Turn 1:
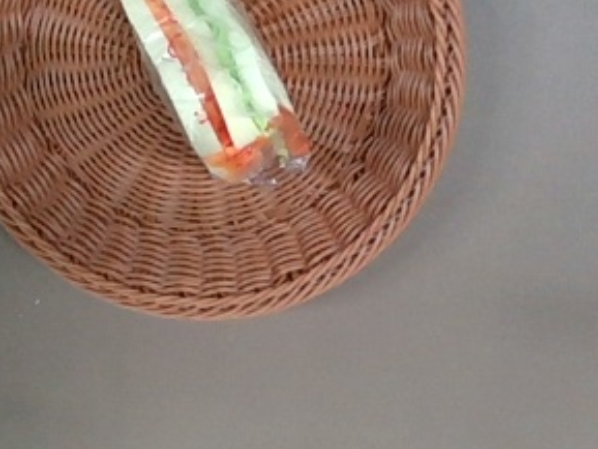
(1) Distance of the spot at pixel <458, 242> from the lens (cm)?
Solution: 51.9 cm.
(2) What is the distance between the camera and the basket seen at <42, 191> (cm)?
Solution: 47.9 cm.
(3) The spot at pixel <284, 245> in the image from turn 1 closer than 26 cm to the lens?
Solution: No.
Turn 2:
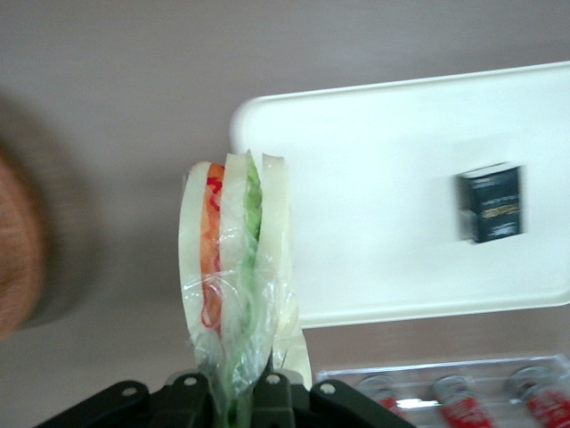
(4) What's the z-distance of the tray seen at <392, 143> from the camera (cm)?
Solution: 35.2 cm.
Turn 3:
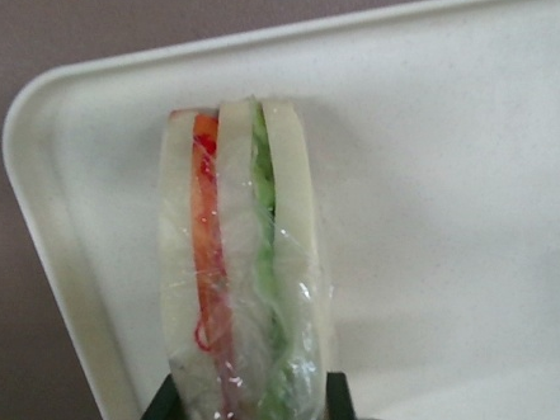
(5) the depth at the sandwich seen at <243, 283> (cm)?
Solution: 13.2 cm.
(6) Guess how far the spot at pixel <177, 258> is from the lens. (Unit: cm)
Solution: 13.7 cm.
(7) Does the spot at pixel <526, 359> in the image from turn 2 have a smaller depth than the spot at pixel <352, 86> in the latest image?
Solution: No.
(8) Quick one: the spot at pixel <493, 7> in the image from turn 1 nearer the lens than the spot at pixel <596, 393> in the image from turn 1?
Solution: Yes.
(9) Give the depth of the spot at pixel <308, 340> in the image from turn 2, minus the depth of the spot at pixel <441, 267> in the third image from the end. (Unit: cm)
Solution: -9.2 cm.
